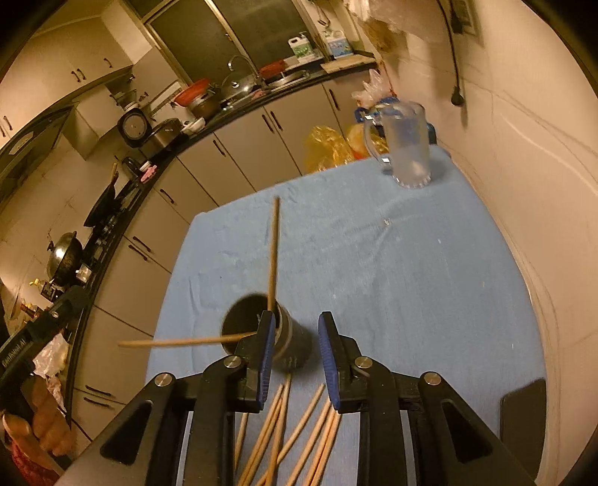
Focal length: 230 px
How far is the spot at pixel (x=309, y=162) from where the picture was taken (centimetres)? -> 77.4 cm.
Let me know whether the dark metal cup at pixel (x=288, y=348) is farther from the camera than 10 cm. (yes/no) -> Yes.
Estimate the camera's range to the spot at pixel (x=139, y=95). Give it in centimetres. -> Maybe 126.7 cm.
How far back from the lens is the spot at pixel (x=295, y=297) (centimetres)? -> That's 35.4 cm.
For this image, determine the depth of the spot at pixel (x=153, y=89). Give it in centimetres. -> The camera is 126.7 cm from the spot at pixel (x=153, y=89).
